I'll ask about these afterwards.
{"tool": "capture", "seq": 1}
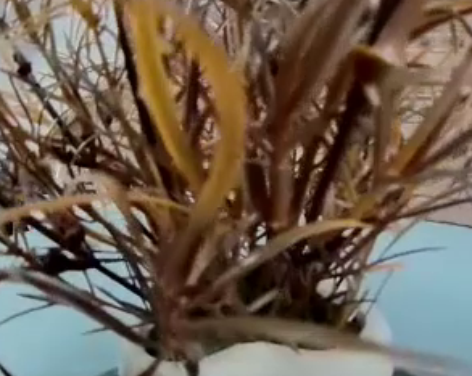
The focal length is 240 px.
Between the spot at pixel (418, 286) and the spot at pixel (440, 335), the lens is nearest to the spot at pixel (440, 335).
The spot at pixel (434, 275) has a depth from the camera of 0.226 m.
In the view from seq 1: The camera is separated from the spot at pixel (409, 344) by 0.128 m.
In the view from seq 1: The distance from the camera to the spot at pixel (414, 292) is 0.196 m.
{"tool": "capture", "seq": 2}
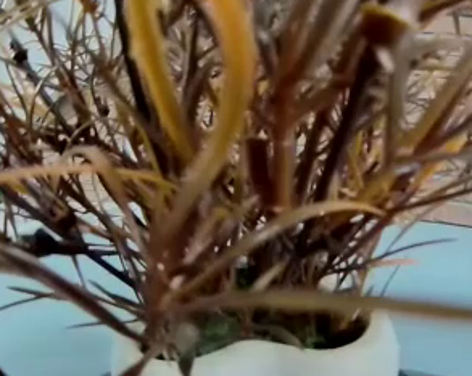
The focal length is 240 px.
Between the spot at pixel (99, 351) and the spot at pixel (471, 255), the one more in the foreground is the spot at pixel (99, 351).
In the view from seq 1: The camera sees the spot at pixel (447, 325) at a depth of 0.139 m.
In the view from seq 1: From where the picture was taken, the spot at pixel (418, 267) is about 0.254 m away.
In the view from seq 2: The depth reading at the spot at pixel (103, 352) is 0.152 m.
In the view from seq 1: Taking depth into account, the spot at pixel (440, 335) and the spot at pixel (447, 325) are 0.018 m apart.
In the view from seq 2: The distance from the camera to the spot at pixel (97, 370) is 0.133 m.
